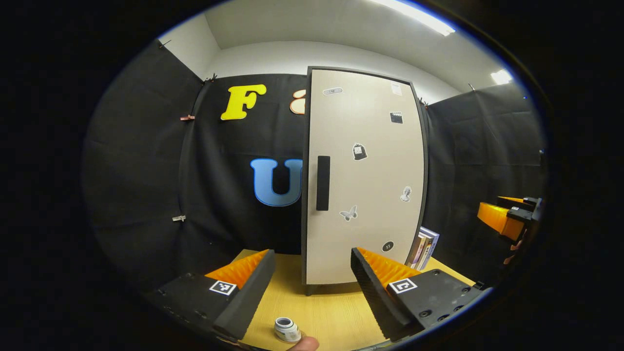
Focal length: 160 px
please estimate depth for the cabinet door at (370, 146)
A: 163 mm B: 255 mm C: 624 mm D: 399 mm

D

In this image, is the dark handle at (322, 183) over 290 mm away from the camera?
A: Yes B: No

A

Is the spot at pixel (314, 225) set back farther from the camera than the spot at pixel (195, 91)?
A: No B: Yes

A

